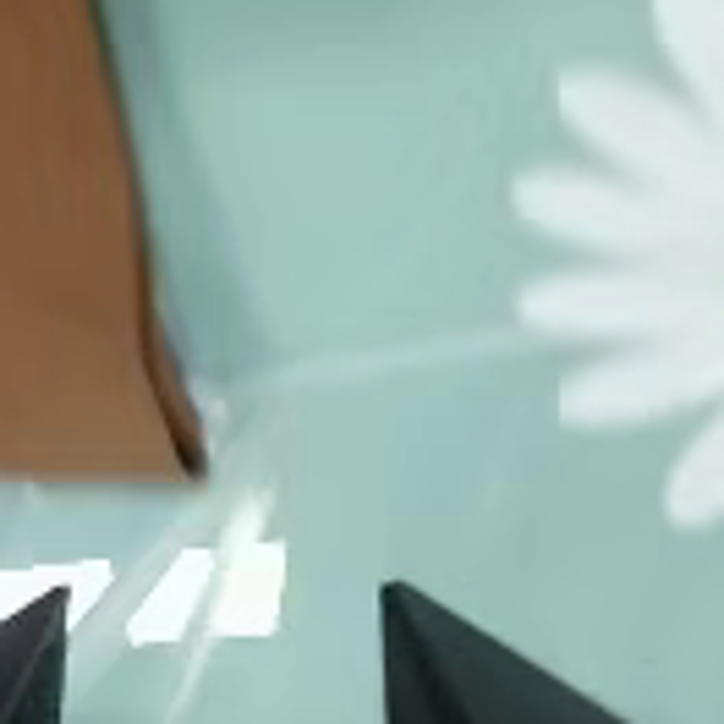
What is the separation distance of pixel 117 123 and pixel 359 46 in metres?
0.053

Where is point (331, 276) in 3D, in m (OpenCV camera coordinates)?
(-0.006, -0.017, 0.252)

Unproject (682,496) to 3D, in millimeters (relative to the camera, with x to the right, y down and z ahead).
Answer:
(62, 26, 253)

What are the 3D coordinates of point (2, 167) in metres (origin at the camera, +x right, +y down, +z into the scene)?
(-0.077, -0.042, 0.263)

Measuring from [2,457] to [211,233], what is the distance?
3.58 inches

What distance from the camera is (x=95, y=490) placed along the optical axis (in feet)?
0.983

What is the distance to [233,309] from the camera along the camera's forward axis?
26.3 cm

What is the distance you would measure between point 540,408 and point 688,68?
71 mm

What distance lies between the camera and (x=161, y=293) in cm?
26.7

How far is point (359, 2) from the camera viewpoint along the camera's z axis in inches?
8.87

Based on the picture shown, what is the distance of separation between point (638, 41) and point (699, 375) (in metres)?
0.063

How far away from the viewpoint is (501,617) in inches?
11.05

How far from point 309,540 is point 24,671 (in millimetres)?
135

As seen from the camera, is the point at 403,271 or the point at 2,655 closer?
the point at 2,655

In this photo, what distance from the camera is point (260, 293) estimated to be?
0.849ft

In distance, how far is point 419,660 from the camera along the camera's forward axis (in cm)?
17.2

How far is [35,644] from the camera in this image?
0.163m

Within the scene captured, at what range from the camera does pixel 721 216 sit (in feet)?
0.735

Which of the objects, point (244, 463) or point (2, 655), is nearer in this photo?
point (2, 655)

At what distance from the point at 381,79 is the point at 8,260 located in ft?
0.320
